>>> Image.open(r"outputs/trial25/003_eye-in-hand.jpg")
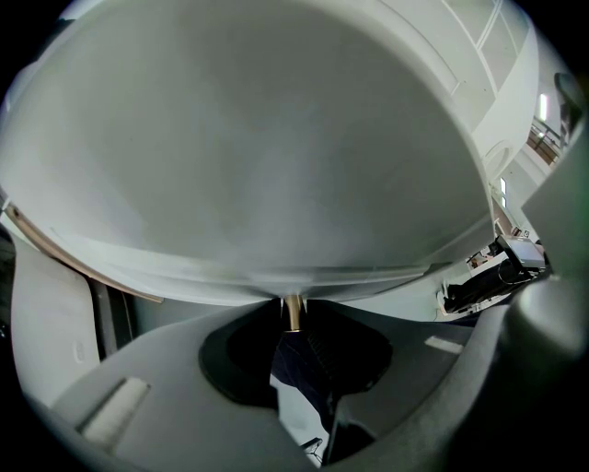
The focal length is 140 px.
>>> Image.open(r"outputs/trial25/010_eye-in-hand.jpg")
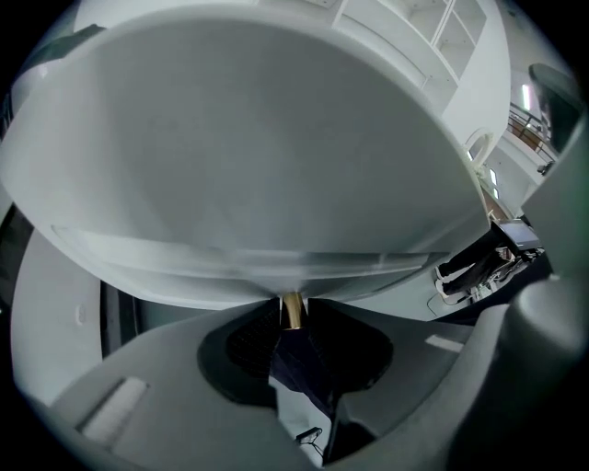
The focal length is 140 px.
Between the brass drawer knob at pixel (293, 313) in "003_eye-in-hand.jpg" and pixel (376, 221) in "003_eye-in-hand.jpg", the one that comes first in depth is pixel (376, 221) in "003_eye-in-hand.jpg".
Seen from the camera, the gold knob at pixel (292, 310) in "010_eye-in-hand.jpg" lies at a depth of 0.093m.
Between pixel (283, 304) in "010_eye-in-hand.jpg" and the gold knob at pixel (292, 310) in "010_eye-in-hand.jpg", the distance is 0.008m.
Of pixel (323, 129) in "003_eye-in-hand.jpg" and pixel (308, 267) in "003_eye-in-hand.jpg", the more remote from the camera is pixel (308, 267) in "003_eye-in-hand.jpg".
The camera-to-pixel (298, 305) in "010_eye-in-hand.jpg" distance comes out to 0.095m.
